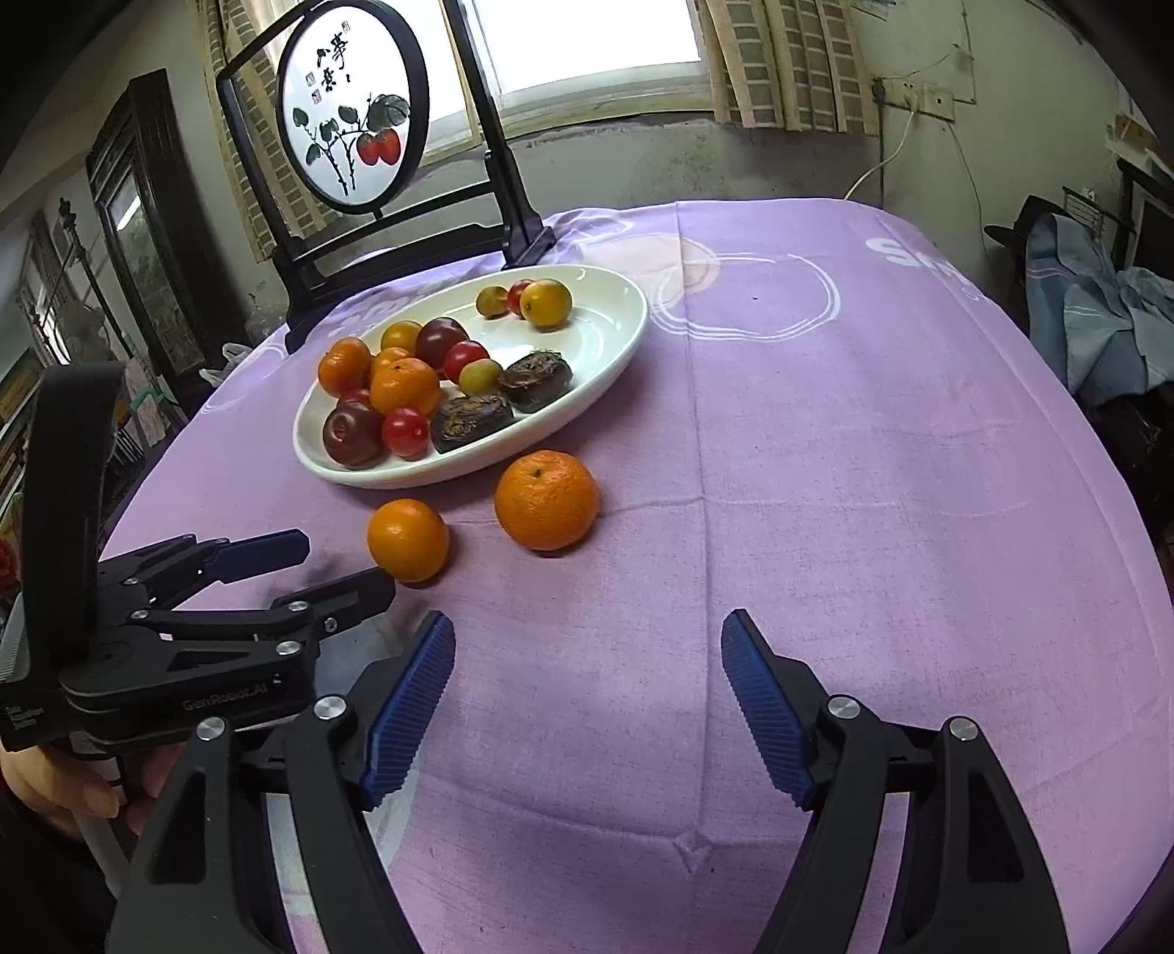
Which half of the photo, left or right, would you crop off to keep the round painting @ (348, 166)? right
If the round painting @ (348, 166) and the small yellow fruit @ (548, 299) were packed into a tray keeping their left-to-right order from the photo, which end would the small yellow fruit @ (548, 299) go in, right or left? right
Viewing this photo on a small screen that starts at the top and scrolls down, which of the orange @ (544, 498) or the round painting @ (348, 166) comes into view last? the orange
